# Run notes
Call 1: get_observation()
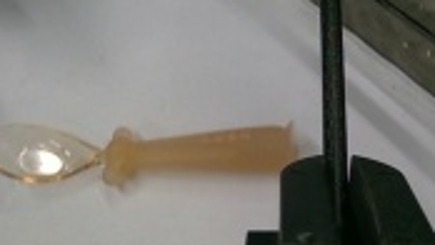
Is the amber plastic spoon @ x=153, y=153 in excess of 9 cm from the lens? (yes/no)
Yes

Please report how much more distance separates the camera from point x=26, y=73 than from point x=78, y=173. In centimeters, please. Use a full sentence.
The depth of point x=26, y=73 exceeds that of point x=78, y=173 by 4.8 cm.

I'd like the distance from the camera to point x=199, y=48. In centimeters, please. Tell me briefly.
Point x=199, y=48 lies at roughly 27.4 cm from the camera.

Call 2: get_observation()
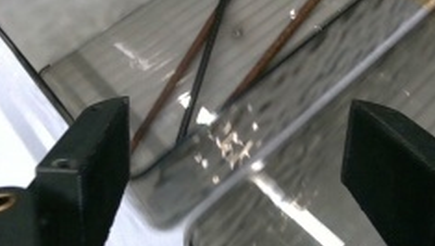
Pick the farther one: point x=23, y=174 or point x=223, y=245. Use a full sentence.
Out of point x=23, y=174 and point x=223, y=245, the one further from the camera is point x=23, y=174.

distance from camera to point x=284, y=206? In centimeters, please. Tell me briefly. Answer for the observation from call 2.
The camera's distance to point x=284, y=206 comes out to 22.3 cm.

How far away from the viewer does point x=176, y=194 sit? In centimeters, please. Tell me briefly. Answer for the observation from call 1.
The z-distance from the camera to point x=176, y=194 is 22.3 cm.

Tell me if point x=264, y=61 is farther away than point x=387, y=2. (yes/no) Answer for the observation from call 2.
Yes

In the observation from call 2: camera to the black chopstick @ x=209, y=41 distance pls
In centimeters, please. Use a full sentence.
Seen from the camera, the black chopstick @ x=209, y=41 lies at a depth of 27.9 cm.

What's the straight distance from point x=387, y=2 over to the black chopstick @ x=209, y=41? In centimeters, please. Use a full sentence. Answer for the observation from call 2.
The distance of point x=387, y=2 from the black chopstick @ x=209, y=41 is about 11.4 cm.

